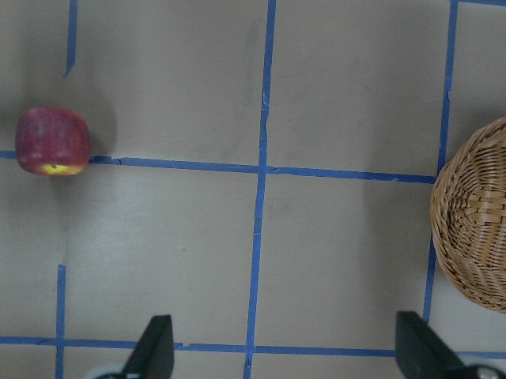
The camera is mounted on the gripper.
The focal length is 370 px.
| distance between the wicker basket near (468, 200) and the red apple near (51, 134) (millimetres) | 509 |
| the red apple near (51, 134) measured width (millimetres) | 76 |
